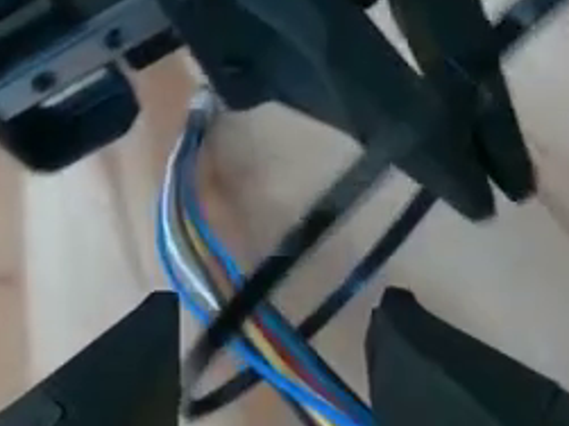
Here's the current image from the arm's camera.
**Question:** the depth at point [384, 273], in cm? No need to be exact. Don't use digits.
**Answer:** Twenty-three centimetres

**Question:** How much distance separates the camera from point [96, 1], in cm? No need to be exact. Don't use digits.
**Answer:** Seventeen centimetres

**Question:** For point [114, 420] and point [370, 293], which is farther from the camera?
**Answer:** Point [370, 293]

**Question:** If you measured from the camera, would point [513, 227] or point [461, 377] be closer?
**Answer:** Point [461, 377]

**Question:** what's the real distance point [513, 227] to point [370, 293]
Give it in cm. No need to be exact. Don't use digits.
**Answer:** Five centimetres

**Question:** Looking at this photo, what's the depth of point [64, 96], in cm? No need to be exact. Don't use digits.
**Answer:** Nineteen centimetres

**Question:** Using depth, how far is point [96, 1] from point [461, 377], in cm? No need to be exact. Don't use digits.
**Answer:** Thirteen centimetres

